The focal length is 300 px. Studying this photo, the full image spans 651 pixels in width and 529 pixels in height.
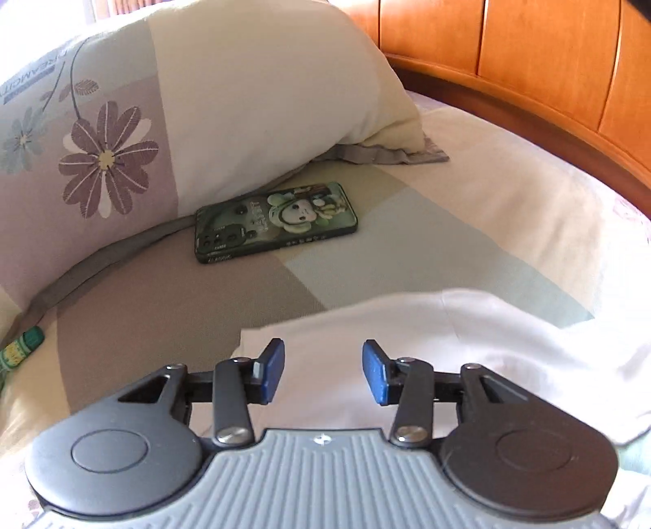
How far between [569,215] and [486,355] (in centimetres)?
25.6

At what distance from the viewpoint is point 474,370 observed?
90mm

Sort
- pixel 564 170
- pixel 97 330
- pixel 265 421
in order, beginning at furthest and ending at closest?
pixel 564 170 > pixel 97 330 > pixel 265 421

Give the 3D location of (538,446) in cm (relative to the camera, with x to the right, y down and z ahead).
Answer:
(4.8, 3.8, 4.6)

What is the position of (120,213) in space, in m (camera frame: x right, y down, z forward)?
(-0.192, -0.058, 0.239)

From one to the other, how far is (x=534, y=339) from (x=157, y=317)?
11.90 inches

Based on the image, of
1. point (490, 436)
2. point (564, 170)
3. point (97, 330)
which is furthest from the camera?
point (564, 170)

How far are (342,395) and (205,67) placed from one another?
30.6 centimetres

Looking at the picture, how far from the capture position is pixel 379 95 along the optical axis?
12.21 inches

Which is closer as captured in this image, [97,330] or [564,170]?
[97,330]

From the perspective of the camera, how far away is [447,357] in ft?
0.61

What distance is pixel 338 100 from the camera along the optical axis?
29.3 cm

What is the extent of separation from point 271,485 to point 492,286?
0.25m

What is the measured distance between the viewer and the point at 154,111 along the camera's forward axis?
21.6 centimetres

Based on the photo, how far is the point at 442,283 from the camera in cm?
24.2

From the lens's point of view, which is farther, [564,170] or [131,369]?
[564,170]

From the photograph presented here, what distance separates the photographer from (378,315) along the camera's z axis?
22.0 cm

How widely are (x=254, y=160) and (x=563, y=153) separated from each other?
1.712 feet

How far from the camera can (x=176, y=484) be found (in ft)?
0.14

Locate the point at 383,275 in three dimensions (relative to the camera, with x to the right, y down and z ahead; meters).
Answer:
(0.052, 0.001, 0.253)

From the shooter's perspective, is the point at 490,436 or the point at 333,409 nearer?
the point at 490,436

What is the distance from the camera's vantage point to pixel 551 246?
9.96 inches

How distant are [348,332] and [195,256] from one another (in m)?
0.16
